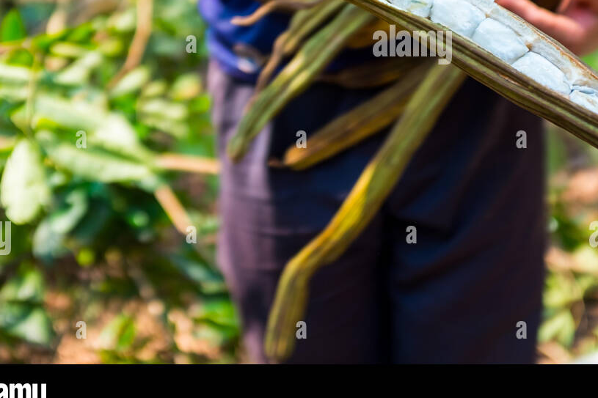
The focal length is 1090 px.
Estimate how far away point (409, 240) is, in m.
1.347
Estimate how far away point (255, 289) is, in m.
1.368
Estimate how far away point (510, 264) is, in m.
1.396
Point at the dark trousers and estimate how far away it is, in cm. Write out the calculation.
Pixel: (383, 264)
Endpoints: (220, 199), (543, 264)
Span in pixels = sqrt((543 - 220)^2 + (264 - 199)^2) = 329 px
Actual span: about 41.0 cm
Depth = focal length * actual span / span in pixels = 1090 * 41.0 / 329 = 135.8 cm
